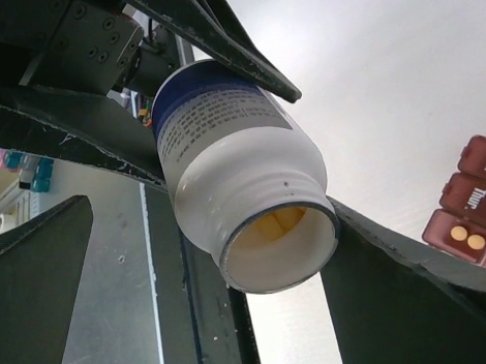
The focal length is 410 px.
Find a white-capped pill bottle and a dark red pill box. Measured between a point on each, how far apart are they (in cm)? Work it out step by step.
White-capped pill bottle: at (244, 172), depth ≈ 11.2 cm
Dark red pill box: at (472, 198), depth ≈ 27.6 cm
Difference across the image ≈ 17.6 cm
Depth difference = 27.6 − 11.2 = 16.4 cm
Distance = √(difference across the image² + depth difference²) = √(17.6² + 16.4²) = 24.1 cm
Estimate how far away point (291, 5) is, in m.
0.462
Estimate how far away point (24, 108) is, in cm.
14.0
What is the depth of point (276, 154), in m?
0.114
